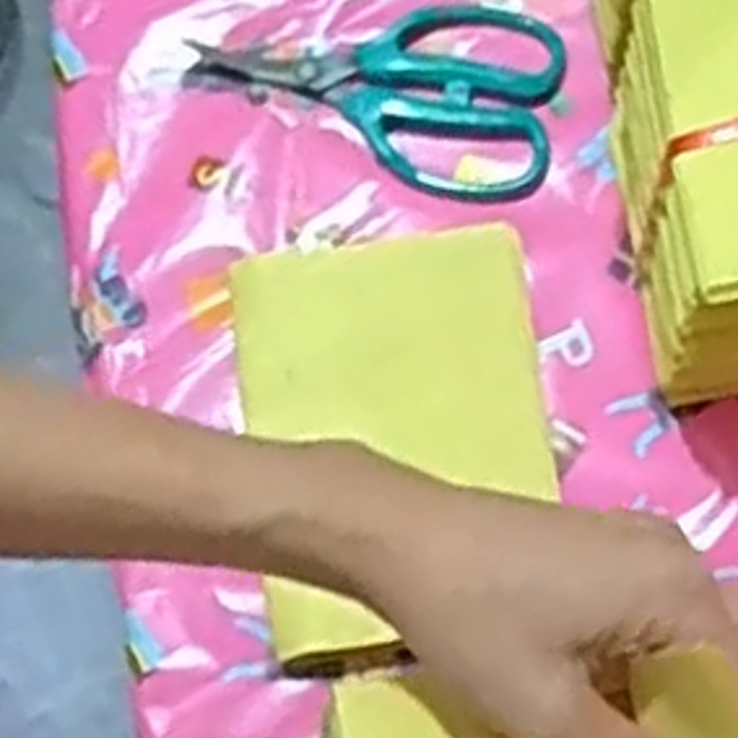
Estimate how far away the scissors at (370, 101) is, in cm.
67.8
